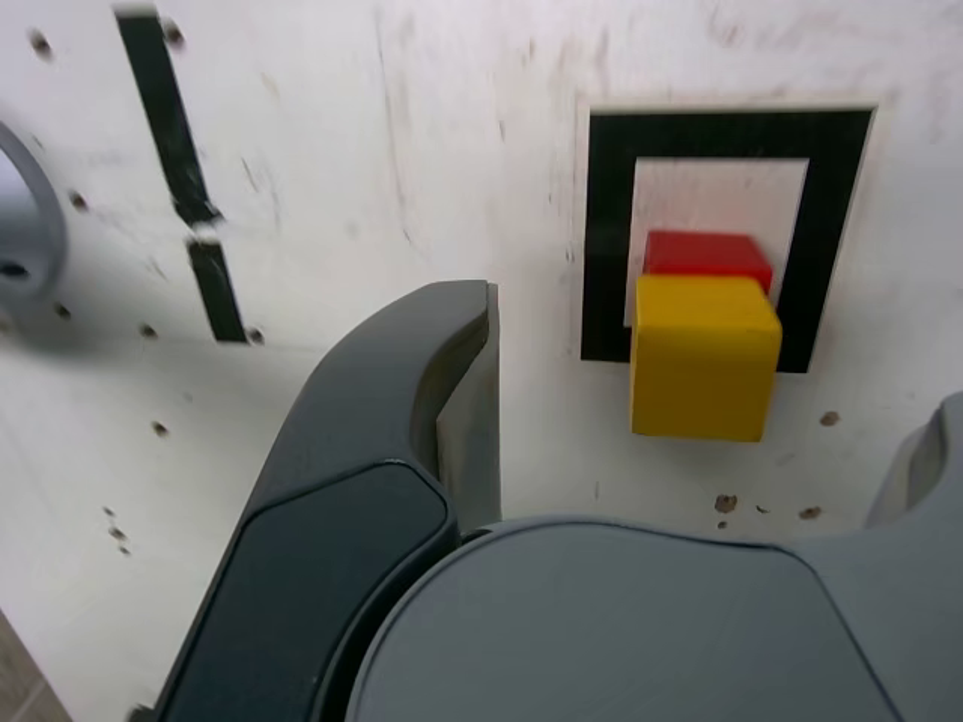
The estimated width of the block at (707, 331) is 4.2 cm.
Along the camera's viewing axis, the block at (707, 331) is 17.4 cm out.
